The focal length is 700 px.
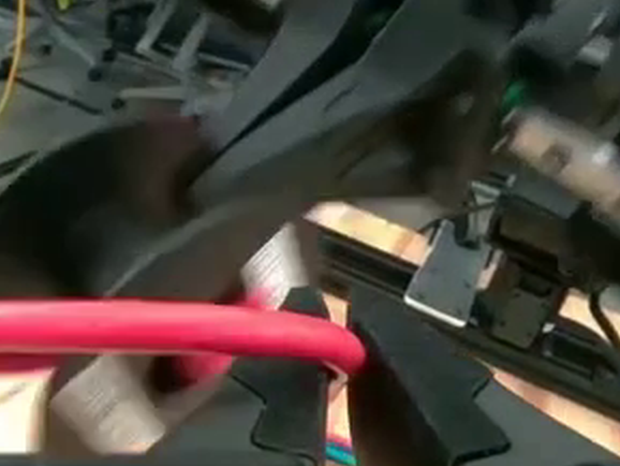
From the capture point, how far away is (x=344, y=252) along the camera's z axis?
0.62m

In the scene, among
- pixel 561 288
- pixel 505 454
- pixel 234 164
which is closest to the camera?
pixel 505 454

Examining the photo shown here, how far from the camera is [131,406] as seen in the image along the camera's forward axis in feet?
0.41

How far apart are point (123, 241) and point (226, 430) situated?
0.08m

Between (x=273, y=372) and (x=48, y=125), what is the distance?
2892mm

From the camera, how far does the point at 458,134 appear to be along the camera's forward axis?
0.17 metres

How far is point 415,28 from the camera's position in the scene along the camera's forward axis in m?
0.17

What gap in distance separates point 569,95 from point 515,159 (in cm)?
2.1

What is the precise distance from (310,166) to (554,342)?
462 mm

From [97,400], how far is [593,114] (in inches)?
5.09

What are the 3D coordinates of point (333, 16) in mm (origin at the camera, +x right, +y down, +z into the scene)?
(6, -56, 178)

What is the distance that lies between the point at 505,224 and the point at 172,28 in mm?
2704

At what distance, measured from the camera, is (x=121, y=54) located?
344.8 cm

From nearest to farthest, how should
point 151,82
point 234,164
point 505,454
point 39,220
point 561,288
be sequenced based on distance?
point 505,454, point 39,220, point 234,164, point 561,288, point 151,82

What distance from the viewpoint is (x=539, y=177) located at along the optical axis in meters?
0.18

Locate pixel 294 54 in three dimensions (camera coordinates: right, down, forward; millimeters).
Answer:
(-4, -46, 177)

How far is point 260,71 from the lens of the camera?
0.18 meters

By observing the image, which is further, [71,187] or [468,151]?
[468,151]

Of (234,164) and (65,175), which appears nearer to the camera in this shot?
(65,175)

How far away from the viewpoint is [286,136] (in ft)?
0.54

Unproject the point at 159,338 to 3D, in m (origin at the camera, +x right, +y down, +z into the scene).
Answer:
(-0.015, 0.011, 0.070)

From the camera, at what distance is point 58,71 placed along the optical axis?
10.918 feet

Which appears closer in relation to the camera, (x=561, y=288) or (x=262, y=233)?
(x=262, y=233)
